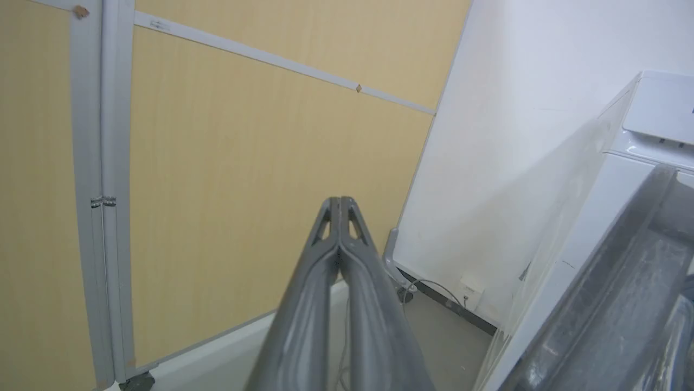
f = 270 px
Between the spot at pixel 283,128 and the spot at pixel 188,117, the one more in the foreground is the spot at pixel 188,117.
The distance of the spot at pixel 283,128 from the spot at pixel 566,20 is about 100.6 centimeters.
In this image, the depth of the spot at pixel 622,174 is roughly 40.0 centimeters.
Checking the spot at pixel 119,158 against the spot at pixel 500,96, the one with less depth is the spot at pixel 119,158.
